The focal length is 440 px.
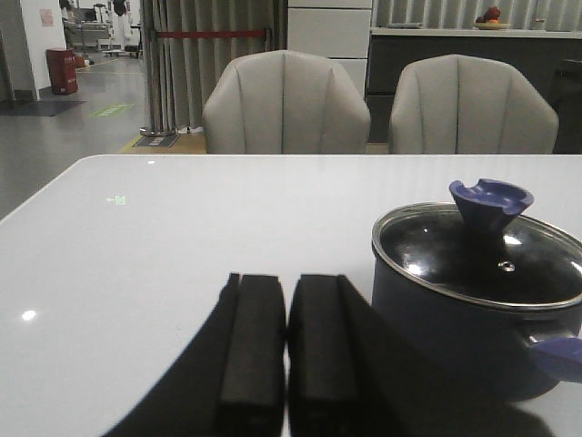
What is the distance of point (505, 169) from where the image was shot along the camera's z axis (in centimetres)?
84.8

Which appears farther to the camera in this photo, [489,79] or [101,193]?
[489,79]

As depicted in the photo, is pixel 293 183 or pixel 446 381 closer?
pixel 446 381

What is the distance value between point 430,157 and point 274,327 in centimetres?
88.1

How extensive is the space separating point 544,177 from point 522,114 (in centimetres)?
55.8

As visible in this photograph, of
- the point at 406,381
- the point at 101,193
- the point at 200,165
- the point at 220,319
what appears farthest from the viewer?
the point at 200,165

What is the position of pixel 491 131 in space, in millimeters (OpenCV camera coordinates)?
(595, -199, 1338)

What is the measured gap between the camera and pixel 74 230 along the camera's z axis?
56.8 cm

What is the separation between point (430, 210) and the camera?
0.425 metres

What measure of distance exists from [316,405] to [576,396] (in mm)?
353

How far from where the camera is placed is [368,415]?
0.225ft

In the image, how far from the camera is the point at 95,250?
1.713 ft

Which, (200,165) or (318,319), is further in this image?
(200,165)

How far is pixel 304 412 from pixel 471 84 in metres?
1.432

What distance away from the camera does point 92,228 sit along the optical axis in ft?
1.894

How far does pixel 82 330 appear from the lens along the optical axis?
0.391 metres

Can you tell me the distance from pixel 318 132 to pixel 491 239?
101.7 centimetres

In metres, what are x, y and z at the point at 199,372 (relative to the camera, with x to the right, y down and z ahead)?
(-0.015, 0.028, 0.071)

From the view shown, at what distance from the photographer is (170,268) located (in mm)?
491

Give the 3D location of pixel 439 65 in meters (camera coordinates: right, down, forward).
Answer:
(0.447, -0.402, 1.356)

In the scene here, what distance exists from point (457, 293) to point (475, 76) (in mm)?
1210

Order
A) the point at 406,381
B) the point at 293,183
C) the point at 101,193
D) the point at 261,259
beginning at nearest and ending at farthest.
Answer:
the point at 406,381, the point at 261,259, the point at 101,193, the point at 293,183

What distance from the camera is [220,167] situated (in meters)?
0.825
